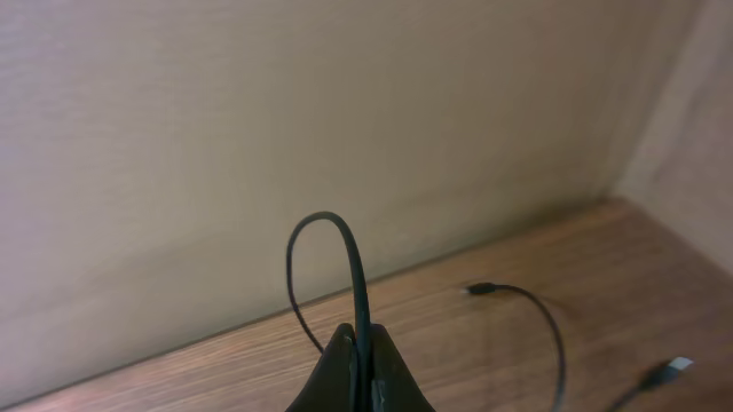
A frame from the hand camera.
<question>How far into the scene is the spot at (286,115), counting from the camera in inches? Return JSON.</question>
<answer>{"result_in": 9.4}</answer>
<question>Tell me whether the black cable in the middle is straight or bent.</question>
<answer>It is bent into an arch.</answer>
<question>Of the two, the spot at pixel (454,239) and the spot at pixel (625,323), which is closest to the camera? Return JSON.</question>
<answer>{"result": "spot at pixel (625,323)"}</answer>
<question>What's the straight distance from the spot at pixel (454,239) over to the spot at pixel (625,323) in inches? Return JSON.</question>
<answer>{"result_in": 6.2}</answer>
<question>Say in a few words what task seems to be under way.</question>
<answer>Handling a black cable</answer>
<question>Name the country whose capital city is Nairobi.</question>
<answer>Nairobi is the capital of Kenya.</answer>
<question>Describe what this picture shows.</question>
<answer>Dark gripper fingers at the bottom edge are near a looped black cable, with cable connectors lying on a brown wood-look surface beside a pale upright panel.</answer>
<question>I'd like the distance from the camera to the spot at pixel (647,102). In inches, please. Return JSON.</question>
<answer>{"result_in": 13.3}</answer>
